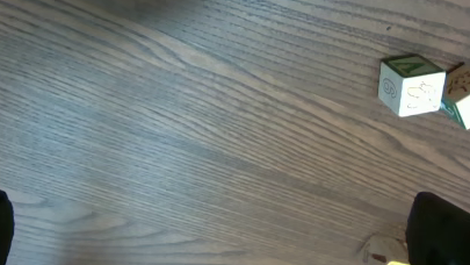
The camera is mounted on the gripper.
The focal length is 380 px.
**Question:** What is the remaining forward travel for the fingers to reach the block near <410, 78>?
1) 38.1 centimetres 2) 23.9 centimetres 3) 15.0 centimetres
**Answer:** 3

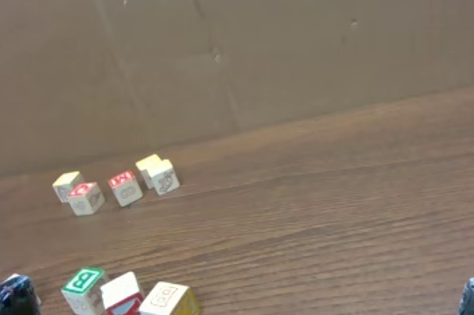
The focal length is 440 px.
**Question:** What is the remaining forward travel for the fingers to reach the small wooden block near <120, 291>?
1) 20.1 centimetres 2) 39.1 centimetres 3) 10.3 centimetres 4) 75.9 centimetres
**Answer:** 1

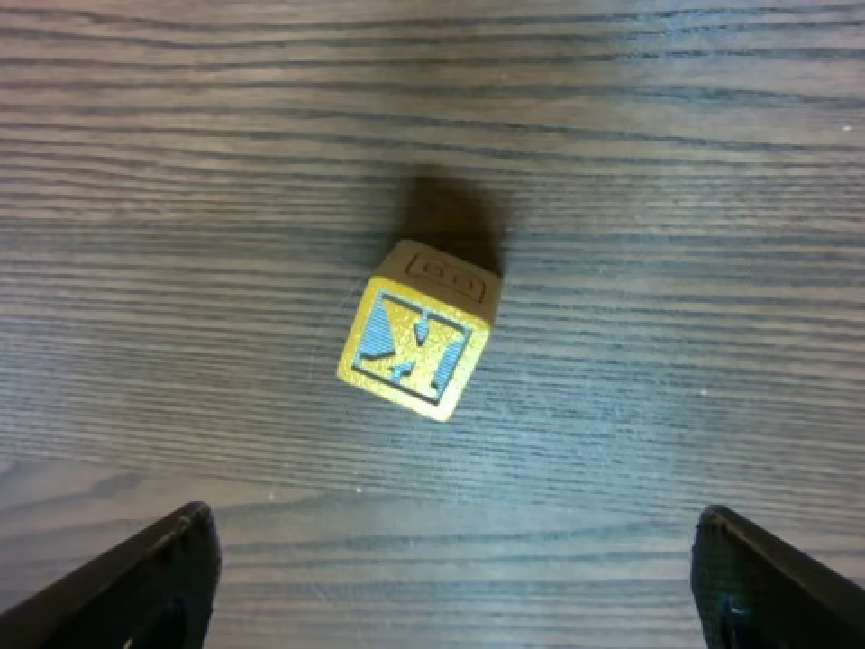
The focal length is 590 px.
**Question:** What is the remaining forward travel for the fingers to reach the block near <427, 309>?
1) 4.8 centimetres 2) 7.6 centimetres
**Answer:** 1

